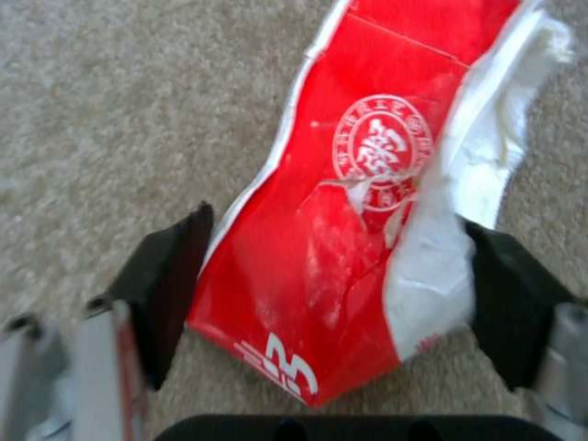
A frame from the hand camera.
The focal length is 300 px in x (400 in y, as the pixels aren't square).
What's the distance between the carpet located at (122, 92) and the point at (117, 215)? Around 5.3 centimetres
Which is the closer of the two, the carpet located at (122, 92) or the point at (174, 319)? The point at (174, 319)
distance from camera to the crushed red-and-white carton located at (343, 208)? Around 10.6 centimetres
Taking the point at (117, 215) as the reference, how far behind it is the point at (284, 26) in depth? Around 3.5 centimetres
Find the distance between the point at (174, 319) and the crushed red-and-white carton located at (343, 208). Around 6.1 centimetres
